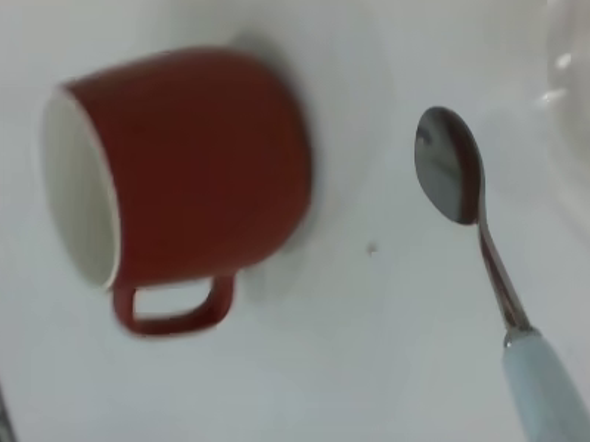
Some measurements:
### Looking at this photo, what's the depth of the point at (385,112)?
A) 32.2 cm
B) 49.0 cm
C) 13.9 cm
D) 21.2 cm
A)

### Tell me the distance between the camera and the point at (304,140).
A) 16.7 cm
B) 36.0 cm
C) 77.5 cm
B)

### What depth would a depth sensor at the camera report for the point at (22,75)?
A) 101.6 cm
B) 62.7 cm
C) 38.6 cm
B)

